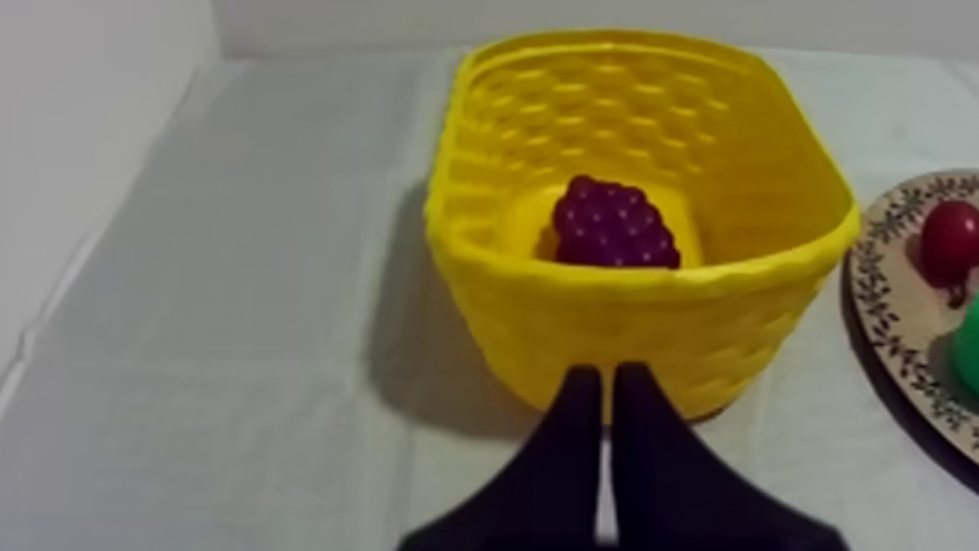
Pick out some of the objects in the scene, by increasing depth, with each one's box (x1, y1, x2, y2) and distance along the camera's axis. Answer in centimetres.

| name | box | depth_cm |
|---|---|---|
| purple toy grapes | [552, 175, 681, 269] | 38.3 |
| yellow plastic basket | [425, 31, 859, 418] | 40.6 |

